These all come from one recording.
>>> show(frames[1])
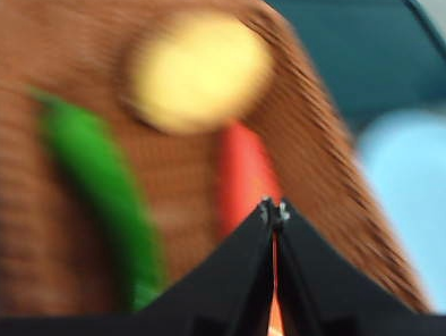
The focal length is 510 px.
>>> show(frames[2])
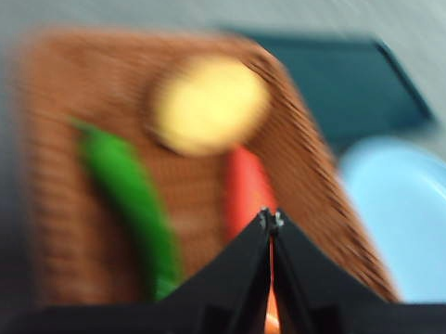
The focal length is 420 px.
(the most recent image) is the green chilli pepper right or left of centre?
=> Left
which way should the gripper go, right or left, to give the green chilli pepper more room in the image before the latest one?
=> Right
